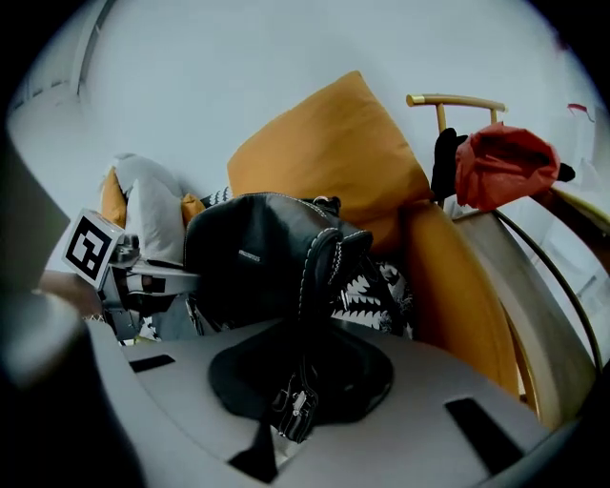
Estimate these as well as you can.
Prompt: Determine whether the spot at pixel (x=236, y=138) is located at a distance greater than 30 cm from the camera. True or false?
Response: true

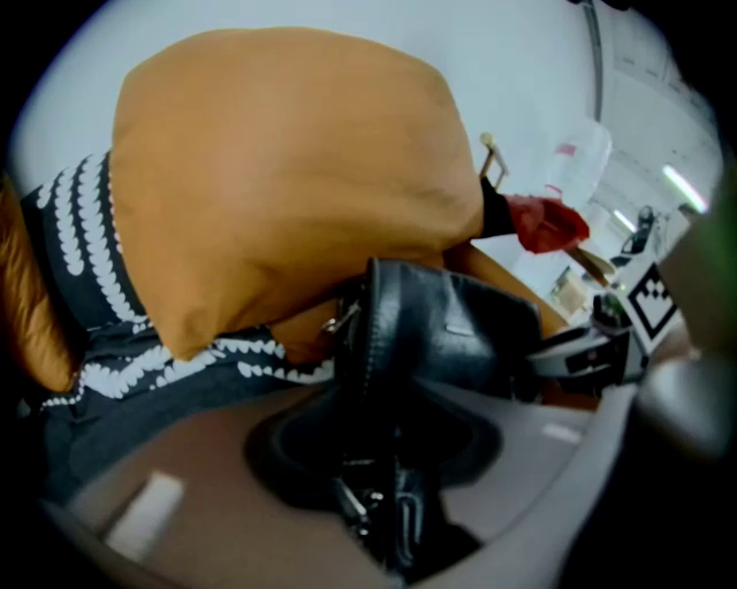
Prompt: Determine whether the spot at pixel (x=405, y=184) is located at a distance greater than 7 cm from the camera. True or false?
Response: true

